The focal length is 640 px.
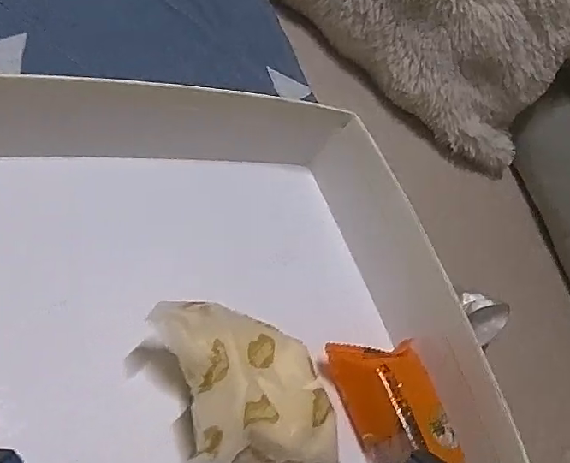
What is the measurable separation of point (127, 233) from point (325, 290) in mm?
120

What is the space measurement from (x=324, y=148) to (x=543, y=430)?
10.64 inches

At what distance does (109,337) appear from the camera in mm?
274

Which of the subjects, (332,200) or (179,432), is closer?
(179,432)

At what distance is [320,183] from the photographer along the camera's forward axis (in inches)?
16.44

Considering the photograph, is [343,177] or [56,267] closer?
[56,267]

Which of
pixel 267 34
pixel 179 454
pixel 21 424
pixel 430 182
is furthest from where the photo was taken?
pixel 430 182

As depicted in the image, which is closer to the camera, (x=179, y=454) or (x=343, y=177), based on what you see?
(x=179, y=454)

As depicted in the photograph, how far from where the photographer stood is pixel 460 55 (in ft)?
1.721

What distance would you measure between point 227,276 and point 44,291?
3.91 inches

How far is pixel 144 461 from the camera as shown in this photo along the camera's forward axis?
0.816ft

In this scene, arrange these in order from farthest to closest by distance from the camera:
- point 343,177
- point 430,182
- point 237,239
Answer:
point 430,182
point 343,177
point 237,239

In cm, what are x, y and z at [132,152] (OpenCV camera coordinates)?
(-8.2, -4.4, 34.0)

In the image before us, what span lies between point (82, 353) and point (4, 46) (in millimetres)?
194

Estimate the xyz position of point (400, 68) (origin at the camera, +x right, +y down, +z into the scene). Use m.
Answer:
(0.102, -0.142, 0.538)

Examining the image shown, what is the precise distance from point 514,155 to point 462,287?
23.0 centimetres

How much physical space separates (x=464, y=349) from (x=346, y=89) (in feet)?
0.926

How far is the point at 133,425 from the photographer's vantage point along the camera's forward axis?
25.6 centimetres

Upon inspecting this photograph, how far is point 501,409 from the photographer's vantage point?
0.317 m

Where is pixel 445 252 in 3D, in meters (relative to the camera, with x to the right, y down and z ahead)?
(0.127, 0.015, 0.497)

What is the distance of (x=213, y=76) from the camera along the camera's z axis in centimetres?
42.3

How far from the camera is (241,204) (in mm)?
370

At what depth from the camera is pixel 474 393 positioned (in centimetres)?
32.9
